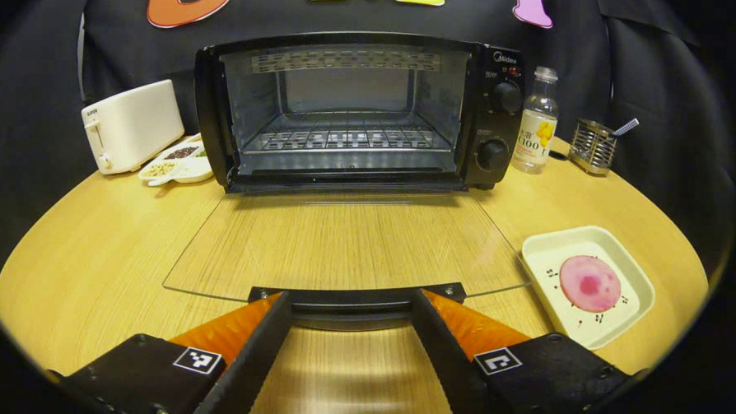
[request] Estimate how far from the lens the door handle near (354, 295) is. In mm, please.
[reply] 154 millimeters
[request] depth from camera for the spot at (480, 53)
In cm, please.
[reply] 18.7 centimeters
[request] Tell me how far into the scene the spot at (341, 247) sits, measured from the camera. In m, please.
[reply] 0.220 meters
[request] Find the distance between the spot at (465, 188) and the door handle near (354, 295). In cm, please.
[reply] 19.2 centimeters
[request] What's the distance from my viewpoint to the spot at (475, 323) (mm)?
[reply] 105 millimeters
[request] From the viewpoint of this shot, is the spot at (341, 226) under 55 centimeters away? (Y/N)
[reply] Y
